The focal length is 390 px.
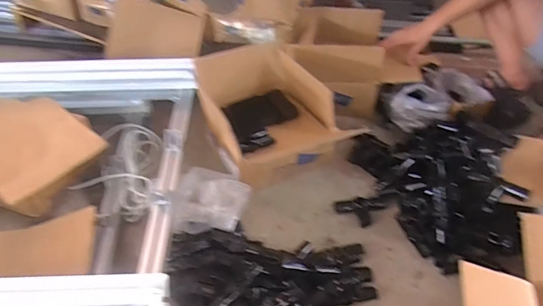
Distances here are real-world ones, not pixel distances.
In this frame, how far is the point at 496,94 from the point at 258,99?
952 millimetres

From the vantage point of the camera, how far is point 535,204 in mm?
881

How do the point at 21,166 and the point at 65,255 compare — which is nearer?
the point at 65,255

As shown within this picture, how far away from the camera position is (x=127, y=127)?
4.051 ft

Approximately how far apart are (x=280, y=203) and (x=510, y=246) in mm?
554

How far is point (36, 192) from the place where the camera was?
0.954 metres

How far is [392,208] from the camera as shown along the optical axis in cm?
102.7

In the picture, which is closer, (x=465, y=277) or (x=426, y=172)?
(x=465, y=277)

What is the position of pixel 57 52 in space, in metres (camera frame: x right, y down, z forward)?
(-0.987, -0.463, 1.802)

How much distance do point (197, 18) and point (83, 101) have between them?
1.711ft

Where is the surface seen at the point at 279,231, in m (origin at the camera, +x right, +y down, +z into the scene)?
(0.020, 0.202, 1.003)

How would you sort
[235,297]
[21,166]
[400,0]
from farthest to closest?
1. [400,0]
2. [21,166]
3. [235,297]

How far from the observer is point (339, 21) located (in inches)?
58.91

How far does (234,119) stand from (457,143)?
635 millimetres

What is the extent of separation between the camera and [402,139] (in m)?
1.219

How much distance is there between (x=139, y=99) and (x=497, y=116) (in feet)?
4.098

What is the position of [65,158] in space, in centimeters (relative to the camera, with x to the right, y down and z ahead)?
(-53.5, 1.3, 101.5)

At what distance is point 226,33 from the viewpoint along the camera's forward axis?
1472 millimetres

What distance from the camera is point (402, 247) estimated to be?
0.954m

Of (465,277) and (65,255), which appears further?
(65,255)

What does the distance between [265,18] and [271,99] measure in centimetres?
32.9

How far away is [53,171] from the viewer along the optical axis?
990mm

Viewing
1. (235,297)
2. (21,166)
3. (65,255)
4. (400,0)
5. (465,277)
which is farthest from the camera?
(400,0)
